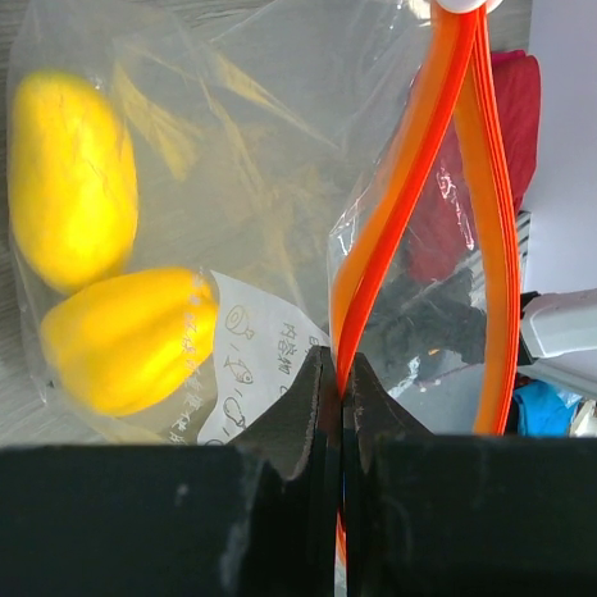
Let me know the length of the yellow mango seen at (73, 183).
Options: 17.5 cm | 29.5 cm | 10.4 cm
10.4 cm
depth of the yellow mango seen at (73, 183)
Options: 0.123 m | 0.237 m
0.237 m
